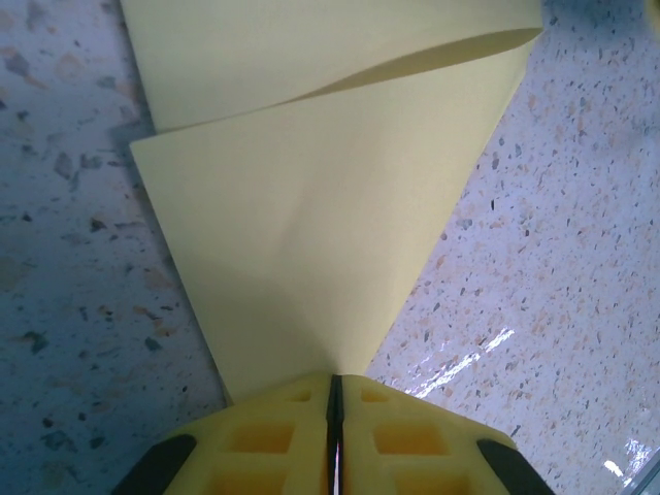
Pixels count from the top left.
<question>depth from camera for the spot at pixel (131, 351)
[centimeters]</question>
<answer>Around 7.0 centimetres</answer>
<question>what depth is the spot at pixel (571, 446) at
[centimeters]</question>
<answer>Around 16.7 centimetres</answer>
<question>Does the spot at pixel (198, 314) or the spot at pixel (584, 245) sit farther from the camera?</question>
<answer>The spot at pixel (584, 245)</answer>
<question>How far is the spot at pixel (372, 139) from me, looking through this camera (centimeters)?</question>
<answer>Around 8.4 centimetres</answer>
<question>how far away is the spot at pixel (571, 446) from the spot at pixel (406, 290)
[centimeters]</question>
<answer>Around 12.9 centimetres</answer>
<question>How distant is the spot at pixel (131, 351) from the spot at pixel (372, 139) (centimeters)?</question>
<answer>Around 6.1 centimetres</answer>
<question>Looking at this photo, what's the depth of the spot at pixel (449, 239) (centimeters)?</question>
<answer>Around 10.5 centimetres</answer>
